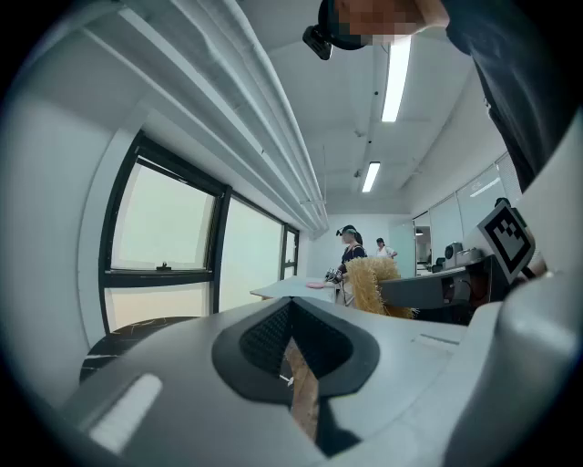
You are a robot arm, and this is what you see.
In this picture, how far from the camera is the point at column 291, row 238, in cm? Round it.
334 centimetres
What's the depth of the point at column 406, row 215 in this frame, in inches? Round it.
152 inches
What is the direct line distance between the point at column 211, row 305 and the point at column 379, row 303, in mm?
1430 millimetres
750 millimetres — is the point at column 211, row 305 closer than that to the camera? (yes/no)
no
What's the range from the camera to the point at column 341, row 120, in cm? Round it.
182 centimetres
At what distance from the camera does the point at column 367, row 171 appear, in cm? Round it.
247 centimetres
